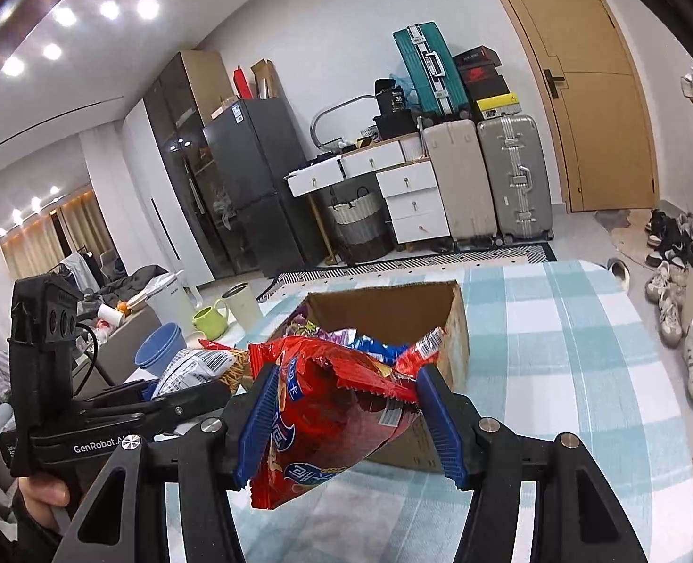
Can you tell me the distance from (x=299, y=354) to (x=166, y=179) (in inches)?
137.48

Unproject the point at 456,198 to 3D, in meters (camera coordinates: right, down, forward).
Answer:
(0.690, -0.533, 1.696)

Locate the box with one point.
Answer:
(457, 348)

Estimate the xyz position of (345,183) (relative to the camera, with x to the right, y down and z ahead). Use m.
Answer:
(-0.011, -0.811, 2.293)

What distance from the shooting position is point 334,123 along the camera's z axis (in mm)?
2278

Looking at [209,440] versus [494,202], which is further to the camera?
[494,202]

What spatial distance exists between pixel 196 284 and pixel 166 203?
111.8cm

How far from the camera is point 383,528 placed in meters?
0.181

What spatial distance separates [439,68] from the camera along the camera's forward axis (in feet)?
4.434

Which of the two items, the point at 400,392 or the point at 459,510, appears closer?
the point at 400,392

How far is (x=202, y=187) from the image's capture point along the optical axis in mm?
2743

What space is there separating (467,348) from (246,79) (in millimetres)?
3159

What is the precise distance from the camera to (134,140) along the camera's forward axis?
2.503 m

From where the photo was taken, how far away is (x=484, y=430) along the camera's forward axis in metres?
0.067

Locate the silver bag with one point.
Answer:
[193,370]

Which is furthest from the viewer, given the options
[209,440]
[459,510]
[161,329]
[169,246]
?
[169,246]

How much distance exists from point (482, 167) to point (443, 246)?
2.077 feet

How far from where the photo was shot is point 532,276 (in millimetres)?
444

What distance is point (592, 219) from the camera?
1.540m

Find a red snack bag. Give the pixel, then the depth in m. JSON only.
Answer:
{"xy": [330, 415], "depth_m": 0.100}
